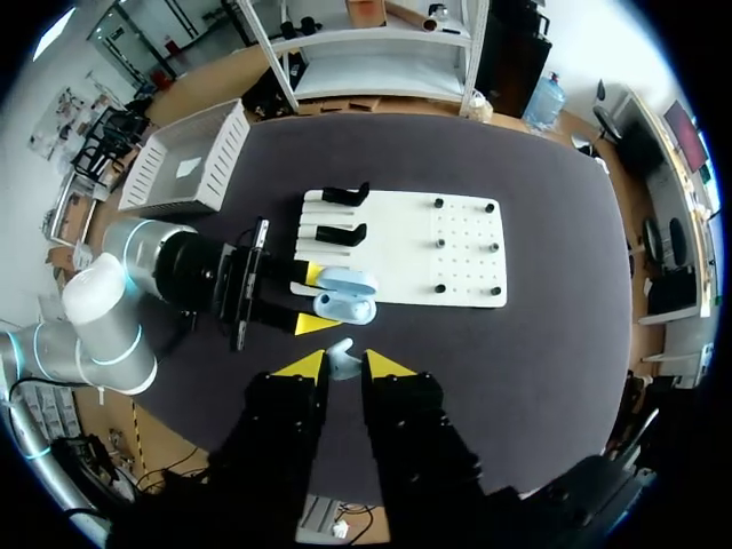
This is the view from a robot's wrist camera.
Quick check: how far is the open case located at <344, 294> from pixel <240, 86>? In mm, please. Leave out the unit. -> 2582
How far back from the lens is pixel <279, 167>? In mm, please. Leave out the unit. -> 391
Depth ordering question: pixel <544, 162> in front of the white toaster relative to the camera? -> white toaster not found
camera distance: pixel <209, 294> less than pixel <381, 286>? -> yes
